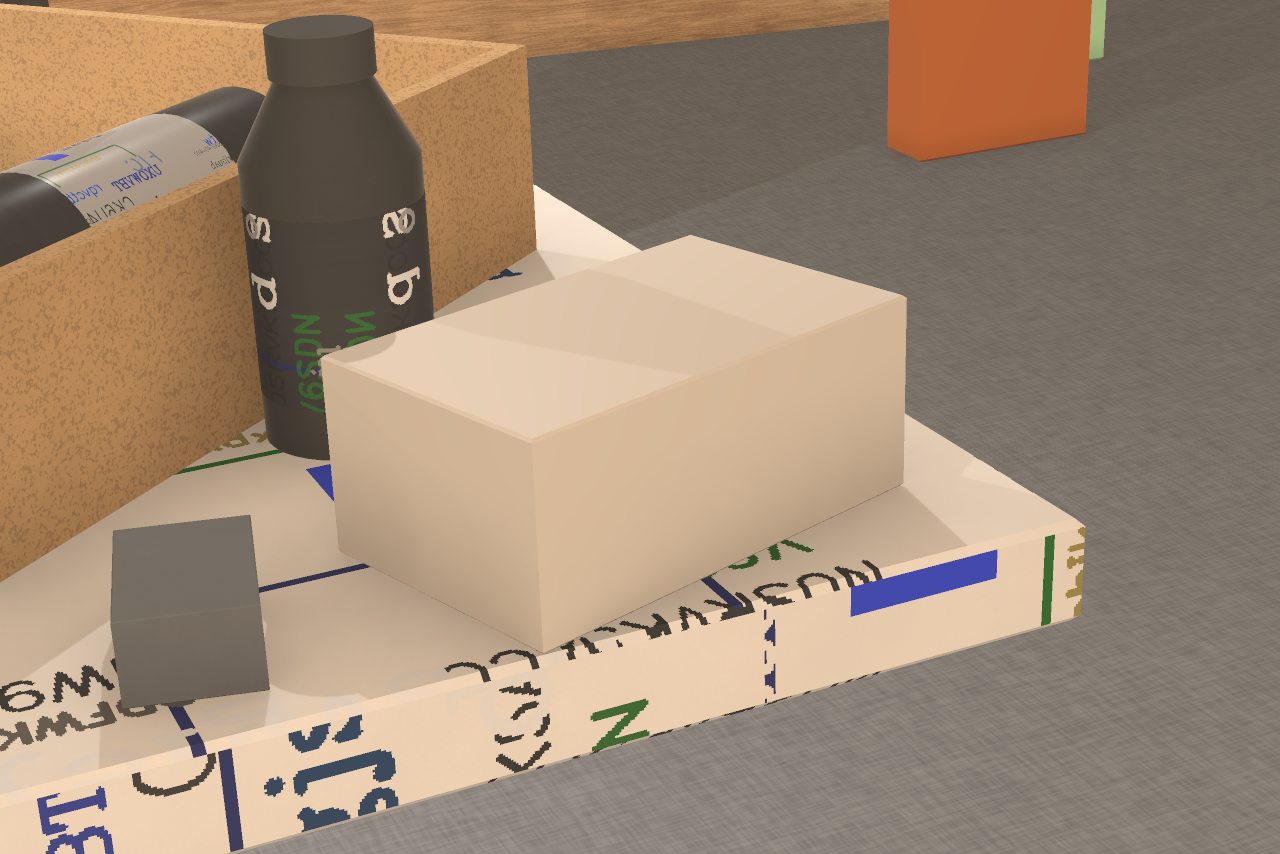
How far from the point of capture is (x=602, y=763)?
66.21 inches

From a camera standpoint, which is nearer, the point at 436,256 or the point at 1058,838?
the point at 436,256

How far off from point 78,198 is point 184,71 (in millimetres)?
163

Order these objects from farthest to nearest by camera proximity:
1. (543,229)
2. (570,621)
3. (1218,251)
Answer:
(1218,251), (543,229), (570,621)

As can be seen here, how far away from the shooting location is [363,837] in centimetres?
159.7

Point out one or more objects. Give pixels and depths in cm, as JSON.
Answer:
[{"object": "bottle", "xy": [327, 218], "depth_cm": 58.1}, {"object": "box", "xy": [614, 433], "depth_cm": 49.7}]

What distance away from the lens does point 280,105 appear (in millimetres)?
582

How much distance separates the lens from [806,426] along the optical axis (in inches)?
21.48

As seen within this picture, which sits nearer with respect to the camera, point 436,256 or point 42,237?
point 42,237

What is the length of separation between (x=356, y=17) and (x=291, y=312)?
84mm

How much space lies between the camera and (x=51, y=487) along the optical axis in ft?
1.828

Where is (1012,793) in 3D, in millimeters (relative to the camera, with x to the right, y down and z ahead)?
(281, 277, 1624)

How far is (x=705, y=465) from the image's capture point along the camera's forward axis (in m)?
0.522

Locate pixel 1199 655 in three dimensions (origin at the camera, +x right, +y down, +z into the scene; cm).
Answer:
(47.1, 19.2, 180.9)

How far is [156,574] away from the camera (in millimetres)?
496

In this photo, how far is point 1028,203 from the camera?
9.844 ft

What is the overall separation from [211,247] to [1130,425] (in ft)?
5.841

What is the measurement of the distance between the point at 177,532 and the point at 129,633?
0.045 metres
